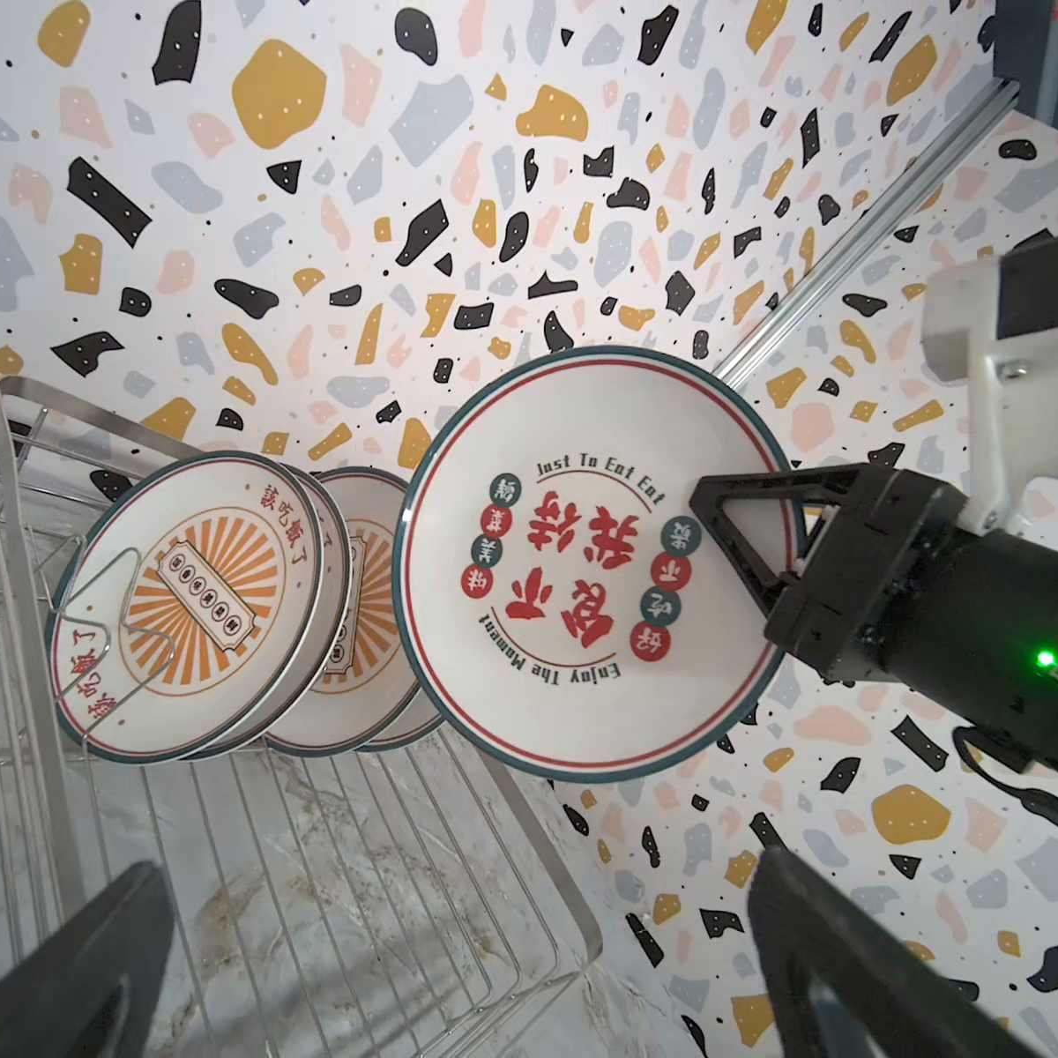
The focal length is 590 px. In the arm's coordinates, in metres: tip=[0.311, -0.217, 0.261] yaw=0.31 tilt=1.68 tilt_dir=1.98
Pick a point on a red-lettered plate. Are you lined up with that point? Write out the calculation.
Red-lettered plate: at (577, 566)
Going straight down, the gripper lands: below the picture
Offset right in the picture ~ 0.060 m
Offset up in the picture ~ 0.207 m
Picture right, in the arm's axes = (cos(yaw), sin(yaw)) = (cos(0.31), sin(0.31)) = (0.952, 0.305)
Picture up, in the arm's axes = (-sin(yaw), cos(yaw)) = (-0.305, 0.952)
Move = offset right * picture right + offset up * picture up = 0.060 * (0.952, 0.305) + 0.207 * (-0.305, 0.952) = (-0.006, 0.215) m
New position = tip + move = (0.311, -0.217) + (-0.006, 0.215) = (0.305, -0.002) m
Distance to move = sqrt((-0.006)**2 + 0.215**2) = 0.215 m
Lined up (within 0.02 m)? 0.215 >= 0.02, so no
